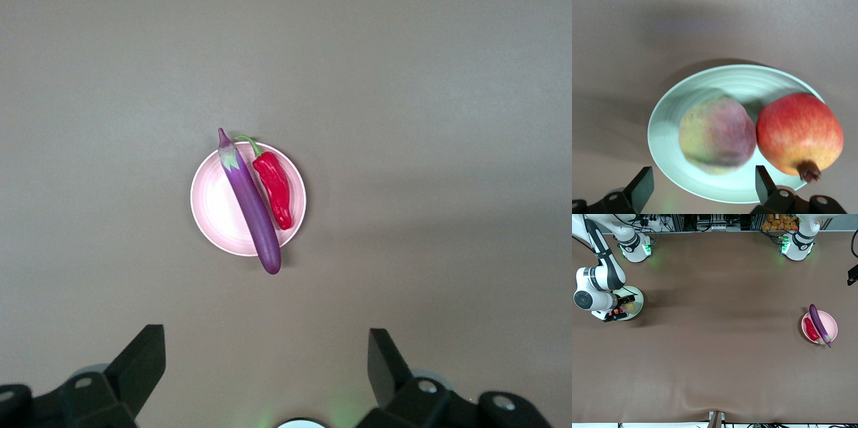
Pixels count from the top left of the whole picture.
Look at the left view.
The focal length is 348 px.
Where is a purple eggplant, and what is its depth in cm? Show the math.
Location: (251, 211)
Edges: (220, 127), (277, 271)
Size in pixels = √((277 - 220)² + (271 - 127)²) = 155 px
Actual size ≈ 25.1 cm
Depth = focal length × actual size / size in pixels = 348 × 25.1 / 155 = 56.4 cm
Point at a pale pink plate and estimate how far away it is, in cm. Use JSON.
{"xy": [212, 209], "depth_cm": 61.0}
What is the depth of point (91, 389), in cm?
10.2
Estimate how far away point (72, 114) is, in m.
0.597
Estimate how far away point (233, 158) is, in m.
0.546
